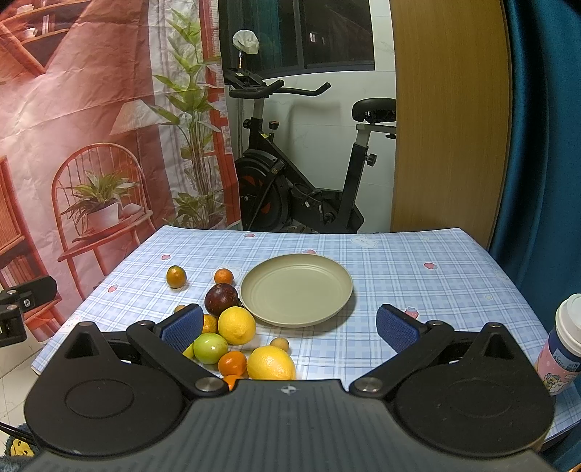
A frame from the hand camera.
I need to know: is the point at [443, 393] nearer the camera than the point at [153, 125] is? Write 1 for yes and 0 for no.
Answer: 1
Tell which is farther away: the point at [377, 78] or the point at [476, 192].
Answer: The point at [377, 78]
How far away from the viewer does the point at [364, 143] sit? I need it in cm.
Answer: 101.7cm
